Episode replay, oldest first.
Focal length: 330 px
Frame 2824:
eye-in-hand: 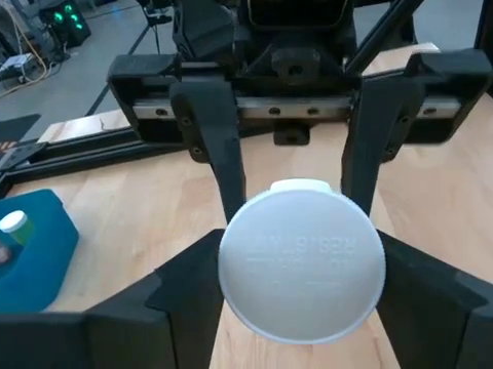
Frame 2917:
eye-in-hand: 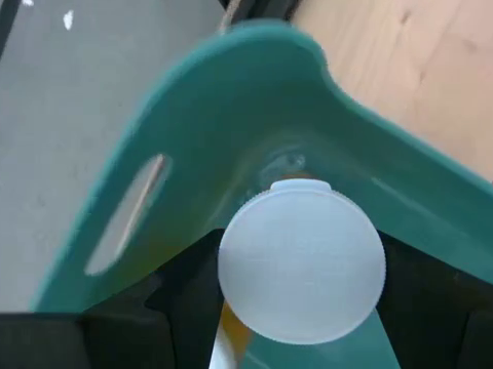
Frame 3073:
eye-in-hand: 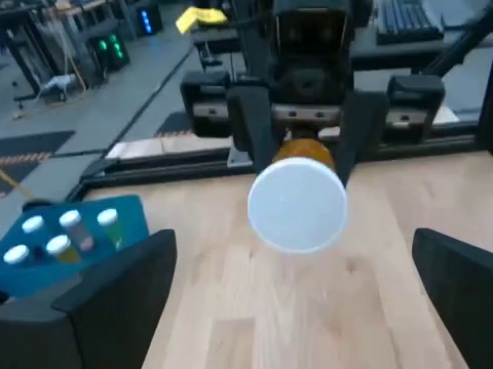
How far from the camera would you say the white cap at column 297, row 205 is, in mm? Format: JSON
{"estimate_mm": 144}
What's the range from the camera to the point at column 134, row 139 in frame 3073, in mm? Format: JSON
{"estimate_mm": 2773}
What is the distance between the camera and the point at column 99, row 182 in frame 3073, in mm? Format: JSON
{"estimate_mm": 645}
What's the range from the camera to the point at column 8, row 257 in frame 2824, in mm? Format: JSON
{"estimate_mm": 419}
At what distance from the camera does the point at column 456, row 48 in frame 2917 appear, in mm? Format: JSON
{"estimate_mm": 133}
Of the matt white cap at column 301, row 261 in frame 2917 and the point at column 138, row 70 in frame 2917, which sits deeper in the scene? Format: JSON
{"estimate": "point at column 138, row 70 in frame 2917"}
